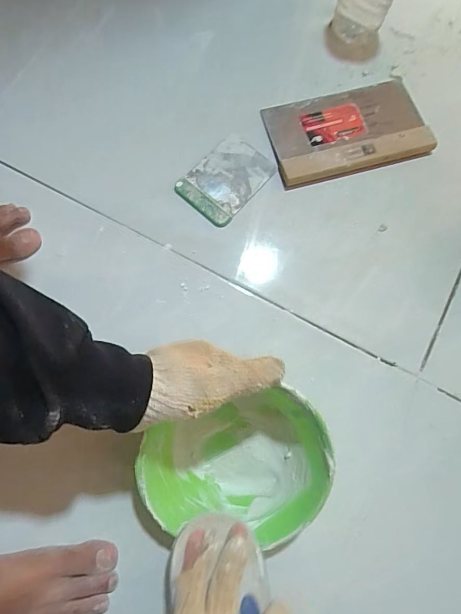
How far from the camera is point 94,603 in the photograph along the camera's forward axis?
0.37 metres

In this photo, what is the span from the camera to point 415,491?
430 millimetres

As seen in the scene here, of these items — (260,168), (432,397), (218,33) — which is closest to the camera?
(432,397)

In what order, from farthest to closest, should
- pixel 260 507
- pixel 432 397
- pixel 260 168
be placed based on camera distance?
pixel 260 168 → pixel 432 397 → pixel 260 507

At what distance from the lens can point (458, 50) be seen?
526mm

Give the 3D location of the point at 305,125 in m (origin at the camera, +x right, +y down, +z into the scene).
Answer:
(0.094, -0.229, 0.494)

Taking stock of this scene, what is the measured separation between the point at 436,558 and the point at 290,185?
446mm

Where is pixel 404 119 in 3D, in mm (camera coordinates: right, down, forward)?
(218, -235, 491)

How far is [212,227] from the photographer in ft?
1.54

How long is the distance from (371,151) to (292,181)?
0.335 ft

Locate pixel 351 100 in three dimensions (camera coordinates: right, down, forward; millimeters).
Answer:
(156, -268, 508)

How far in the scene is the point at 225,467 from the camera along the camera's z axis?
399mm

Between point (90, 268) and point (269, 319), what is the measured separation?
0.22 m

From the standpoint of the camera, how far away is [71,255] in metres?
0.46

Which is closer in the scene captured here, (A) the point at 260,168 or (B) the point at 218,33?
(A) the point at 260,168

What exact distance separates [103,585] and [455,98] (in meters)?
0.69

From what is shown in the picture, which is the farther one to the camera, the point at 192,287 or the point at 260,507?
the point at 192,287

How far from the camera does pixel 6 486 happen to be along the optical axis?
417 mm

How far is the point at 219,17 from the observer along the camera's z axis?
0.52m

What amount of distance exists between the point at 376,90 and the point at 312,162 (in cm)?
14.8

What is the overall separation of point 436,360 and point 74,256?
0.43 metres

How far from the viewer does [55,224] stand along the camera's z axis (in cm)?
46.8

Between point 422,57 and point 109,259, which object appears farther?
point 422,57
